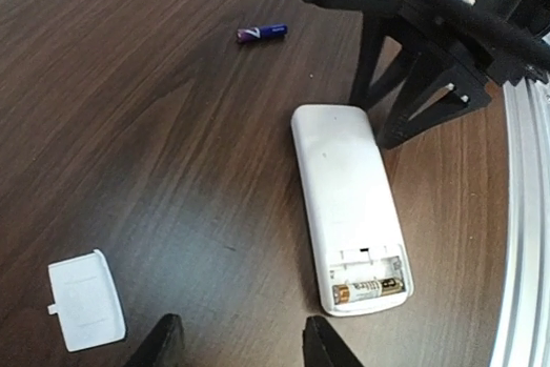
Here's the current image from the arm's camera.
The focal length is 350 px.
Sweeping a ruler's edge bottom-to-top across the picture, which object does it meet first, the blue-purple battery near [246, 35] or the gold-brown battery near [372, 289]?
1: the blue-purple battery 2: the gold-brown battery
-> 2
From the camera's view, to catch the gold-brown battery near [372, 289] before it topples sideways into the blue-purple battery near [246, 35], put the support on its left or right side?
1: left 2: right
-> 1
If the robot clears objects from right to left in the image, which does it pick first, the blue-purple battery near [246, 35] or the gold-brown battery near [372, 289]?
1: the gold-brown battery 2: the blue-purple battery
-> 1
Turn the image a quarter turn counterclockwise. Which of the blue-purple battery near [246, 35] or the gold-brown battery near [372, 289] would then be further right?
1: the blue-purple battery 2: the gold-brown battery
-> 2
